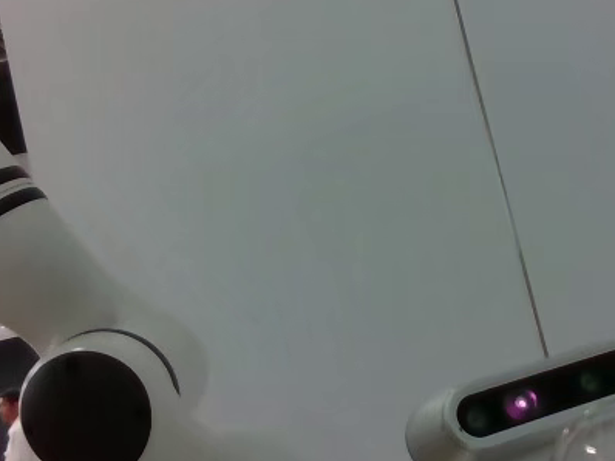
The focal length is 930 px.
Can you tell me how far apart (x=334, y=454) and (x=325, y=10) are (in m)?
0.38

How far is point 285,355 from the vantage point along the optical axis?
0.79 meters

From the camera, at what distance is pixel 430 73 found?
0.80 meters

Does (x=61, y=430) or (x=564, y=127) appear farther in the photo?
(x=564, y=127)

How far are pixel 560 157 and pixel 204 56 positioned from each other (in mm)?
318

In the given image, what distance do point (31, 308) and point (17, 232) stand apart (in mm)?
33

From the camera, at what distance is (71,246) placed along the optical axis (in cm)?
42.7

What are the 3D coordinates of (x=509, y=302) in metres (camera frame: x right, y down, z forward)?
(0.168, 0.060, 0.771)

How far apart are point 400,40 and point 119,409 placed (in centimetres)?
50.8

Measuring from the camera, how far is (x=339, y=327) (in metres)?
0.79

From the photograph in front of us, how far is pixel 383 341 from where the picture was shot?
781 mm

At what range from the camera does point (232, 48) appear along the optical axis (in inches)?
32.51

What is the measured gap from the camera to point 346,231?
795 millimetres

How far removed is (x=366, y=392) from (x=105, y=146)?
1.016ft

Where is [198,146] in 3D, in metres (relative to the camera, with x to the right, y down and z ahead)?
(-0.094, -0.073, 0.820)

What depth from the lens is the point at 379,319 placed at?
0.78 metres

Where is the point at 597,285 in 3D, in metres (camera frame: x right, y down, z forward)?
(0.241, 0.046, 0.763)

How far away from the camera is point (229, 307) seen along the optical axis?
80.2cm

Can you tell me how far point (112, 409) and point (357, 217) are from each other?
0.44m

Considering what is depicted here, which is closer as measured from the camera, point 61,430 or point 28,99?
point 61,430
